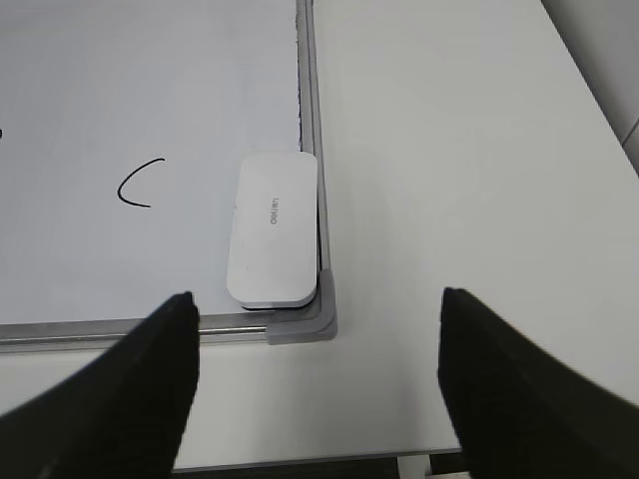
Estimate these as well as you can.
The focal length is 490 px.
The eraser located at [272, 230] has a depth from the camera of 35.4 centimeters.
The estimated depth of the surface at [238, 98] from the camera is 47.4 centimeters.
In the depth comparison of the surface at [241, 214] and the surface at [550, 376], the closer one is the surface at [550, 376].
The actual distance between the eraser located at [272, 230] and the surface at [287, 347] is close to 8.3 centimeters.
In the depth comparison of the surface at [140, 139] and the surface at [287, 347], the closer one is the surface at [287, 347].
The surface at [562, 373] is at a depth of 8.1 centimeters.
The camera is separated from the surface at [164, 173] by 42.0 centimeters.
